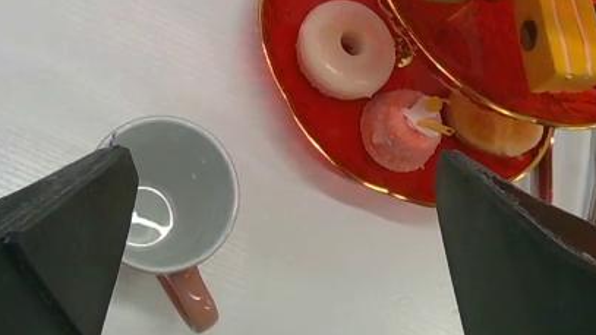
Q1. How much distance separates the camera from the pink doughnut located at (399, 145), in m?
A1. 0.372 metres

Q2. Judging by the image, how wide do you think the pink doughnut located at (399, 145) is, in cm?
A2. 4.5 centimetres

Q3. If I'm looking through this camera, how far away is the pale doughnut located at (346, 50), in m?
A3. 0.393 metres

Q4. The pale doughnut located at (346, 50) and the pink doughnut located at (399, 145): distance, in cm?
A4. 7.4 centimetres

